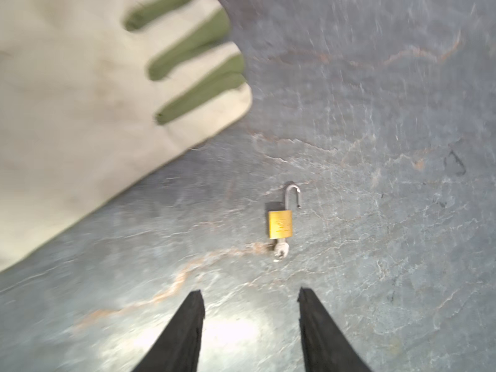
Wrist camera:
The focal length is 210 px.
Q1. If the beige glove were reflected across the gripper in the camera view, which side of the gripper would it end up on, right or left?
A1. right

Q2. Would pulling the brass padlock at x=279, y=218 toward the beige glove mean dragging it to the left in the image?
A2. yes

